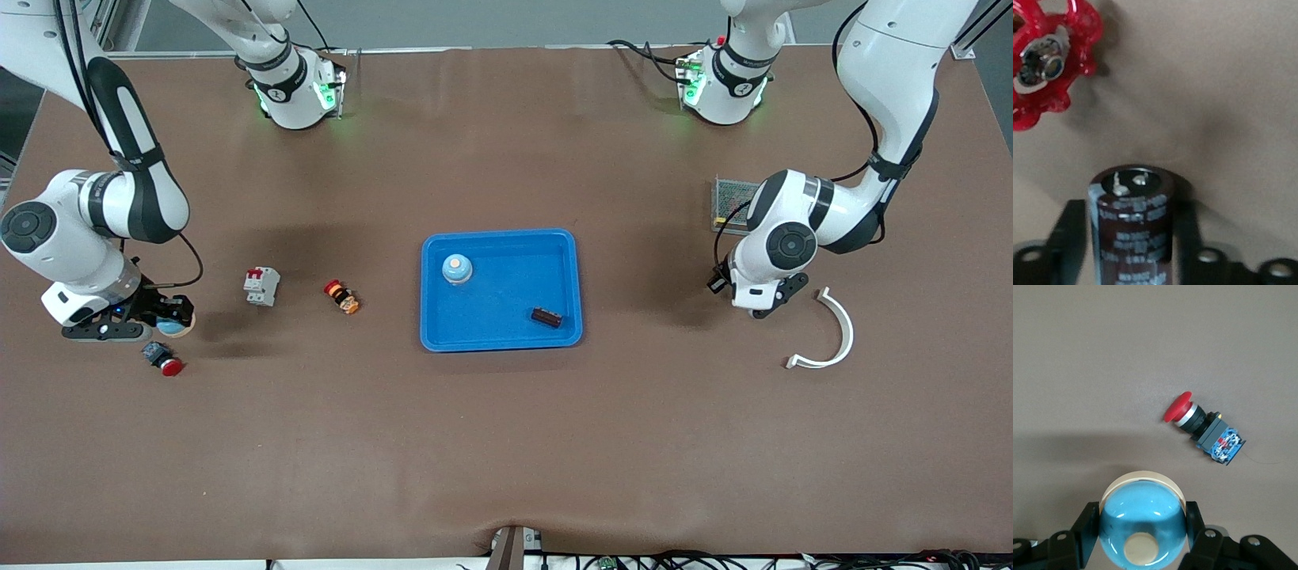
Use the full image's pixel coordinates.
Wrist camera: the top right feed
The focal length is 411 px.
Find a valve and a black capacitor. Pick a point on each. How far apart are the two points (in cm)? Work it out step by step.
Valve: at (1025, 53), depth ≈ 11.8 cm
Black capacitor: at (1133, 248), depth ≈ 13.2 cm
Offset in the image plane ≈ 6.9 cm
Depth offset = 13.2 − 11.8 = 1.4 cm
Straight-line distance = √(offset in the image plane² + depth offset²) = √(6.9² + 1.4²) = 7.0 cm
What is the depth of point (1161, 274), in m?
0.139
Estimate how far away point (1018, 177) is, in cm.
17.8
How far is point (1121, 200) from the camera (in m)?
0.131
